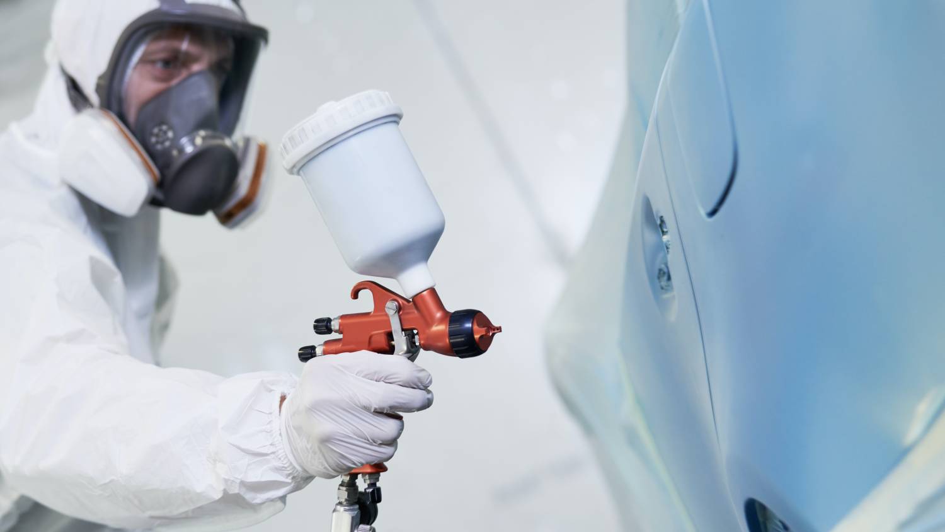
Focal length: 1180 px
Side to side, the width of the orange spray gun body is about 166 mm.
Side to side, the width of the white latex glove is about 98 mm.
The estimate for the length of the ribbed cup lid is 96 mm.
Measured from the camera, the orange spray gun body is 965 mm away.
